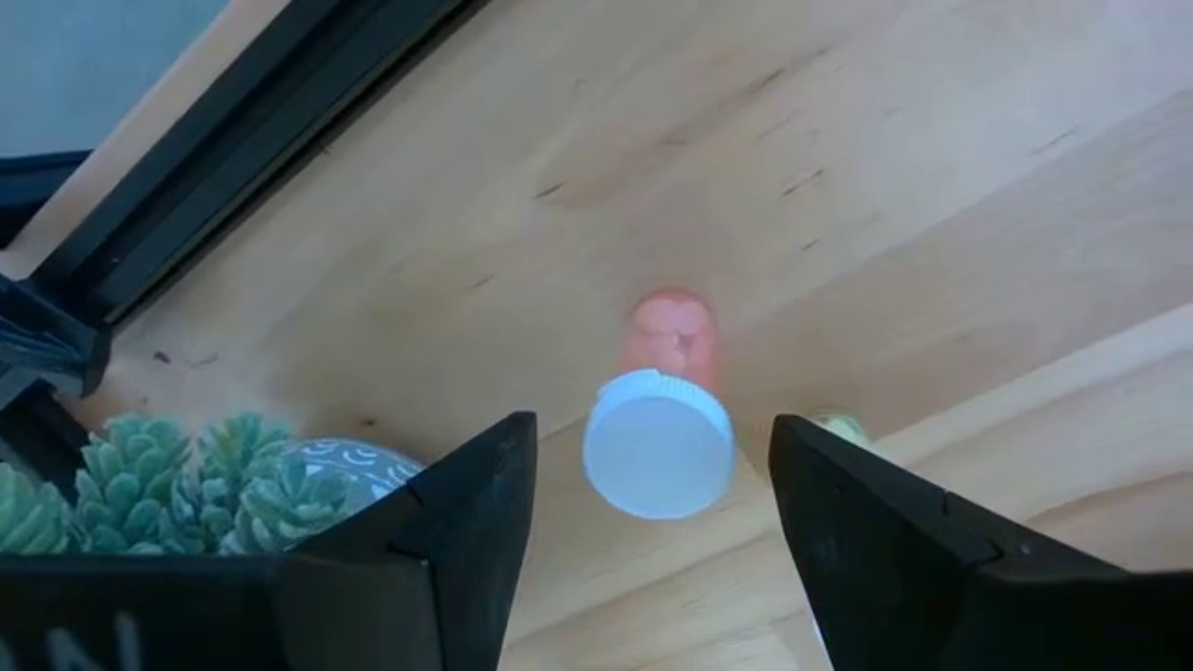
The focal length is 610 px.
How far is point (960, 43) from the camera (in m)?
0.124
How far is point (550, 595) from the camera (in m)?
0.205
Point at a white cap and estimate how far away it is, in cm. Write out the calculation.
Position in the image: (660, 429)
Edge pixels: (587, 423), (730, 471)
Apparent span = sqrt((730 - 587)**2 + (471 - 423)**2) = 151 px
Physical span ~ 2.5 cm
Depth = focal length * physical span / apparent span = 610 * 2.5 / 151 = 10.1 cm
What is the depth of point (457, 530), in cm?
6.6
